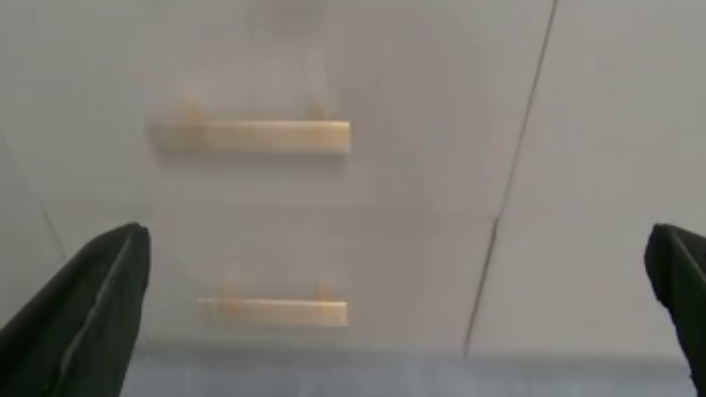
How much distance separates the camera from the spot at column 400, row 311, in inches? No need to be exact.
27 inches
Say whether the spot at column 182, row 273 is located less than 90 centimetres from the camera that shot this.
yep
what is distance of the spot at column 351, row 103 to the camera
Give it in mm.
499 millimetres
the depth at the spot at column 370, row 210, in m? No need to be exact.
0.58 metres
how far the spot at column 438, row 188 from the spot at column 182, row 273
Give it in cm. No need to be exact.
28 centimetres
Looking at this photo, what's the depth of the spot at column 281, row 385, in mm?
748 millimetres
